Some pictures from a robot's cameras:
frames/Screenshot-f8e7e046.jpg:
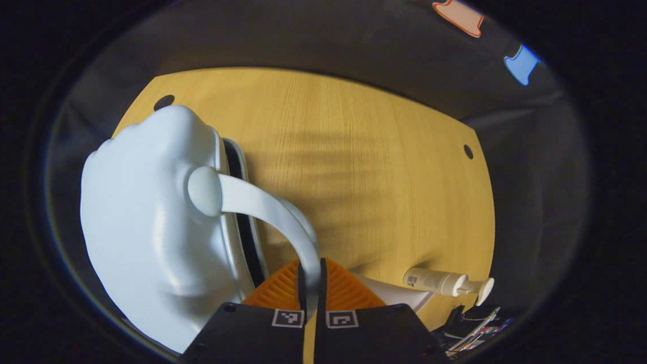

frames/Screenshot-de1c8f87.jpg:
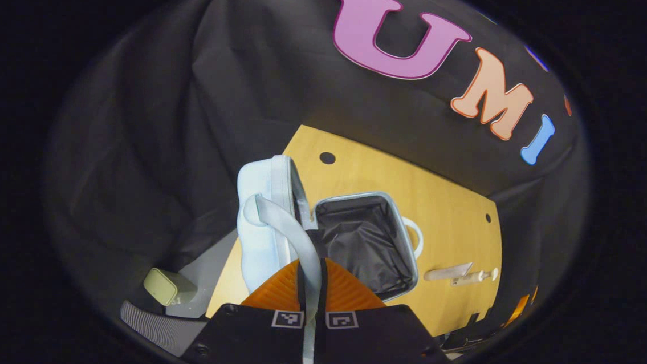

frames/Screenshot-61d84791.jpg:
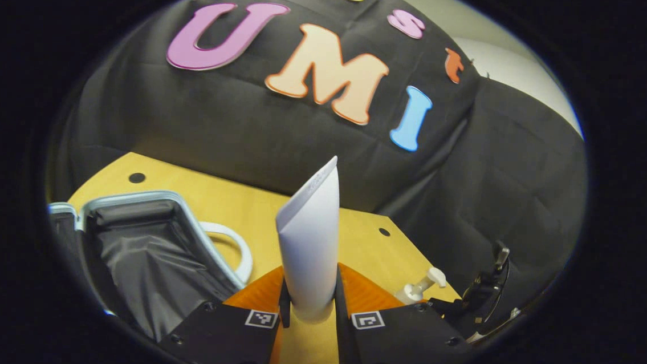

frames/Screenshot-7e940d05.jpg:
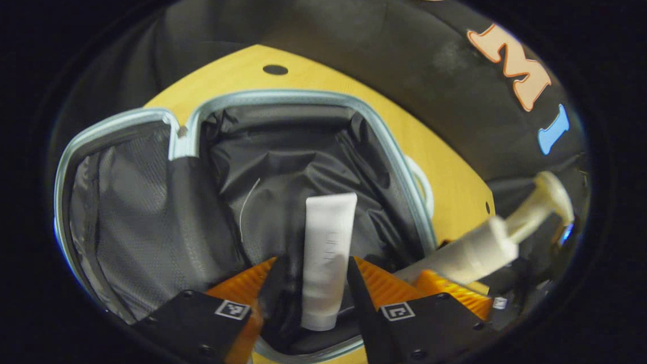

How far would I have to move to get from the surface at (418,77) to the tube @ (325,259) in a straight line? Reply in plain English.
The real-world distance between the surface at (418,77) and the tube @ (325,259) is approximately 19 in.
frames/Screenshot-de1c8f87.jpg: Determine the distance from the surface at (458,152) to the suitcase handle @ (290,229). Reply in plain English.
The Euclidean distance from the surface at (458,152) to the suitcase handle @ (290,229) measures 27 in.
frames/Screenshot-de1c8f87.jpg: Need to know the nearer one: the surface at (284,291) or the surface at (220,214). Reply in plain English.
Weighing the surface at (284,291) against the surface at (220,214) for camera distance, the nearer is the surface at (284,291).
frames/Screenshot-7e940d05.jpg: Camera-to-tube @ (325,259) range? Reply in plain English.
In camera coordinates, the tube @ (325,259) has a depth of 5 in.
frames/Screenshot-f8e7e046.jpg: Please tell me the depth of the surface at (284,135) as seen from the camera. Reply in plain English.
The surface at (284,135) is at a depth of 11 in.
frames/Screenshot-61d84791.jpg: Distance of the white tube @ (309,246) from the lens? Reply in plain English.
The estimated depth of the white tube @ (309,246) from the camera is 3 in.
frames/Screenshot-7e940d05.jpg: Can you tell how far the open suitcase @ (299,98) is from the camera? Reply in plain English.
Along the camera's viewing axis, the open suitcase @ (299,98) is 8 in out.
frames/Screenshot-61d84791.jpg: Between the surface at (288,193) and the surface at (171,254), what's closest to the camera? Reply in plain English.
Between the surface at (171,254) and the surface at (288,193), the nearer to the camera turns out to be the surface at (171,254).
